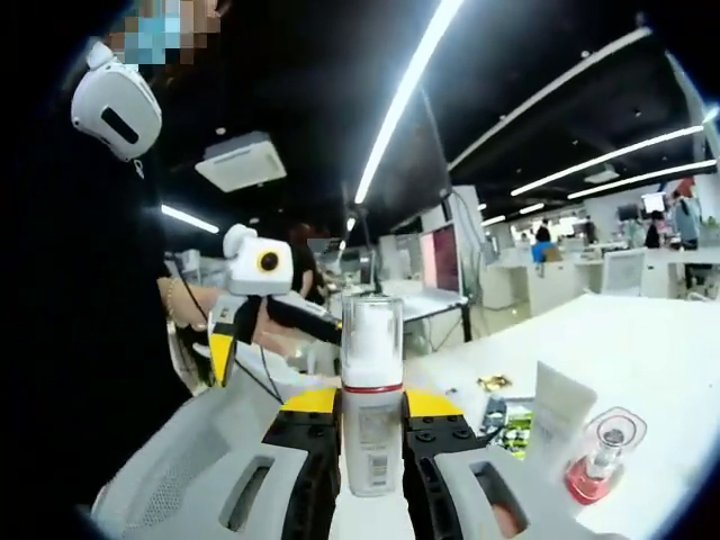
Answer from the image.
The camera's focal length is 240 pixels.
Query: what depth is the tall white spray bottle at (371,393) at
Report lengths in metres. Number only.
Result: 0.10
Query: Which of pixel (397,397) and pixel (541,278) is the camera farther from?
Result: pixel (541,278)
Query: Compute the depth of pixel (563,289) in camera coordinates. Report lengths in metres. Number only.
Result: 2.00
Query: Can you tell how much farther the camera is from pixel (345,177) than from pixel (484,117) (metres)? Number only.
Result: 1.33
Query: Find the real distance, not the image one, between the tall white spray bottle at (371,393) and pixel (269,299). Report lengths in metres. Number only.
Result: 0.21
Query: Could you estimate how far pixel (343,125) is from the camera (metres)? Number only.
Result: 2.36
